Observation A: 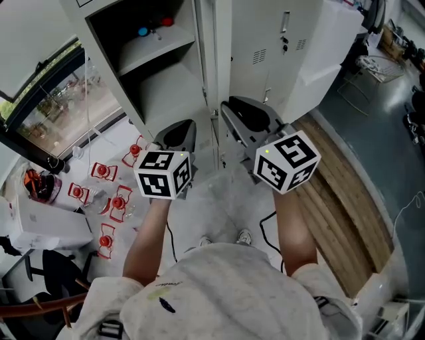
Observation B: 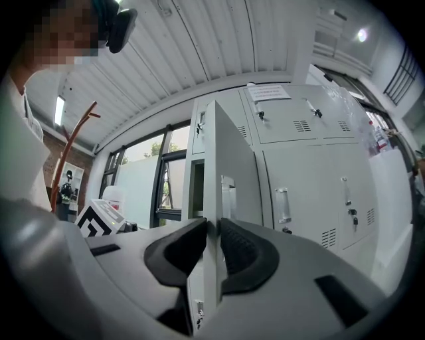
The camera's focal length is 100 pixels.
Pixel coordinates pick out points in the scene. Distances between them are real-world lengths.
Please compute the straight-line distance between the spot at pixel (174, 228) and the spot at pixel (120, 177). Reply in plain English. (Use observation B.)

2.81 m

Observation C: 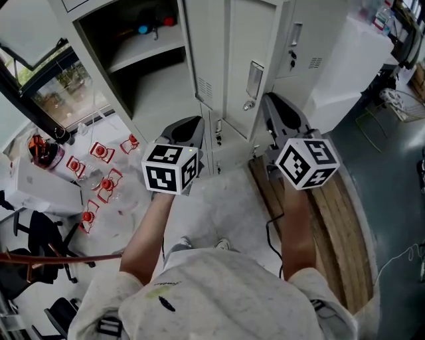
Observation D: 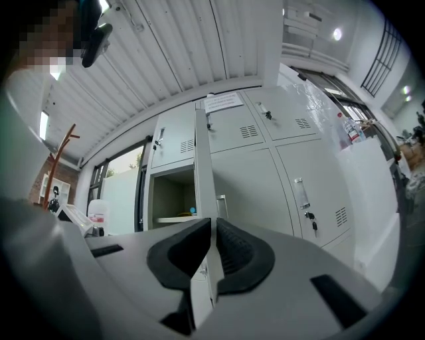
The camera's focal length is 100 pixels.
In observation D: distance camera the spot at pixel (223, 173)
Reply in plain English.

Its depth is about 0.37 m.

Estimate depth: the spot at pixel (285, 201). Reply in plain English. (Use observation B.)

Depth: 0.27 m.

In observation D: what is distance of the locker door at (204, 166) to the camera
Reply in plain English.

Its depth is about 0.13 m.

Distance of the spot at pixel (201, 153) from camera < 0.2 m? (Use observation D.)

Yes

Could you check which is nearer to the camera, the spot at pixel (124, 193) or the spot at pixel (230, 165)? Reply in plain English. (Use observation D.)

The closer one is the spot at pixel (230, 165).

